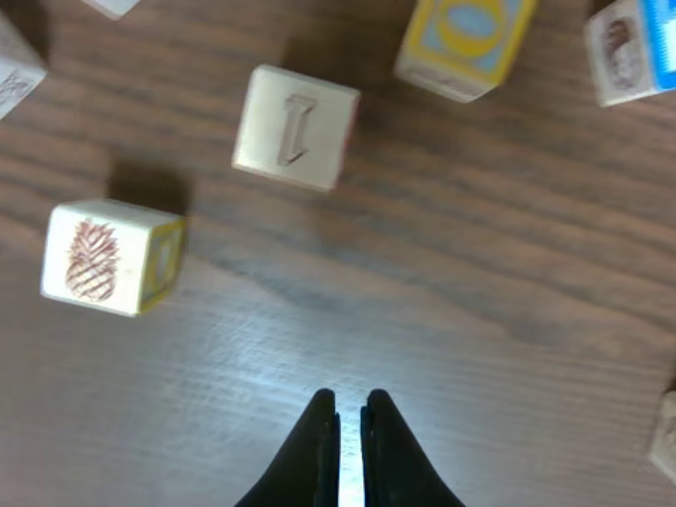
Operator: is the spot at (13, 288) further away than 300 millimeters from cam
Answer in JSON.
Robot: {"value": false}
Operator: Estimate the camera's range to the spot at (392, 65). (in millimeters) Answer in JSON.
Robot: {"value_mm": 158}
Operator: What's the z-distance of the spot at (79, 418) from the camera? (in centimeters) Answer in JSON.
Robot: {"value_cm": 18.5}
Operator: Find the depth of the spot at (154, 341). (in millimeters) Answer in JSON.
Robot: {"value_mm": 178}
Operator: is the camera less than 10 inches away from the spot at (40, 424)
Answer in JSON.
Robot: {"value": true}
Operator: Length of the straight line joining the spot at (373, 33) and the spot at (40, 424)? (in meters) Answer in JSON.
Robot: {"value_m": 0.198}
